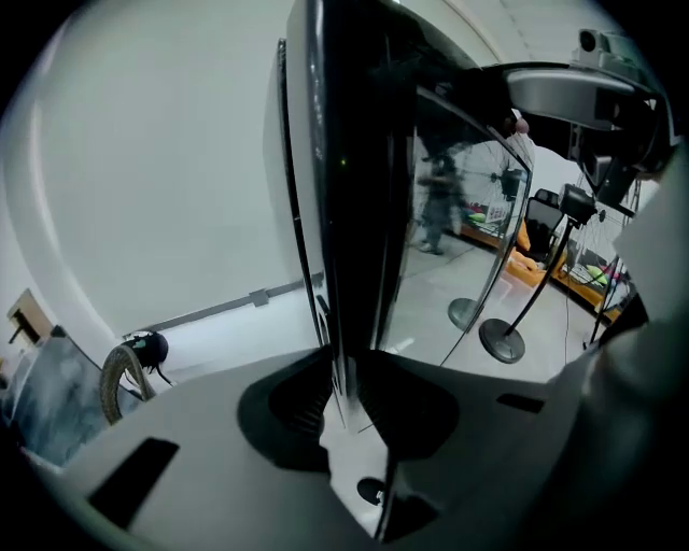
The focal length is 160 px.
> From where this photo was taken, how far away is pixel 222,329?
Somewhere near 61.8 centimeters.
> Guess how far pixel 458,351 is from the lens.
84.6 centimeters or so.
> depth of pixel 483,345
It's about 84.2 centimeters away.
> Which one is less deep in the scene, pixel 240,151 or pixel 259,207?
Pixel 240,151.
